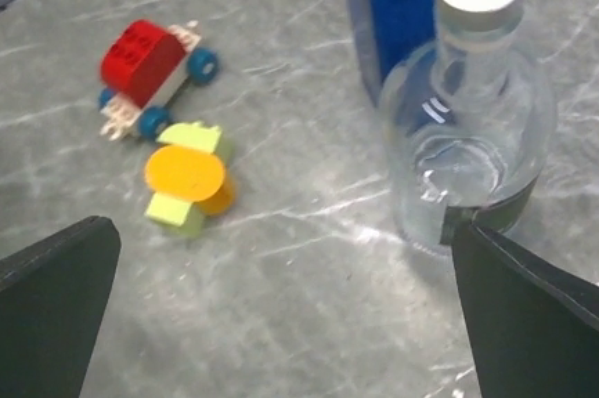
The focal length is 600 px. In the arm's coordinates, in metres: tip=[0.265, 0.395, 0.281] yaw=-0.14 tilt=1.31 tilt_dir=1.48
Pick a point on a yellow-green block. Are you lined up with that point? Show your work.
Yellow-green block: pixel (177, 214)
Where the gripper would land, going straight down: (375, 359)
Gap right in the image ≈ -0.135 m
Gap up in the image ≈ 0.098 m
Image right, in the arm's axes = (cos(yaw), sin(yaw)) = (cos(-0.14), sin(-0.14)) = (0.990, -0.140)
Image up, in the arm's axes = (-sin(yaw), cos(yaw)) = (0.140, 0.990)
Move = gap right × image right + gap up × image up = -0.135 × (0.990, -0.140) + 0.098 × (0.140, 0.990) = (-0.120, 0.116) m
Goal = tip + move = (0.265, 0.395) + (-0.120, 0.116) = (0.145, 0.511) m
Distance to move = √((-0.120)² + 0.116²) = 0.167 m
Lined up (within 0.02 m)? 0.167 ≥ 0.02, so no
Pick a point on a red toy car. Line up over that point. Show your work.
Red toy car: pixel (148, 64)
Where the gripper would land, going straight down: (375, 359)
Gap right in the image ≈ -0.159 m
Gap up in the image ≈ 0.213 m
Image right, in the arm's axes = (cos(yaw), sin(yaw)) = (cos(-0.14), sin(-0.14)) = (0.990, -0.140)
Image up, in the arm's axes = (-sin(yaw), cos(yaw)) = (0.140, 0.990)
Move = gap right × image right + gap up × image up = -0.159 × (0.990, -0.140) + 0.213 × (0.140, 0.990) = (-0.128, 0.233) m
Goal = tip + move = (0.265, 0.395) + (-0.128, 0.233) = (0.137, 0.628) m
Distance to move = √((-0.128)² + 0.233²) = 0.266 m
Already lined up (within 0.02 m)? 0.266 ≥ 0.02, so no
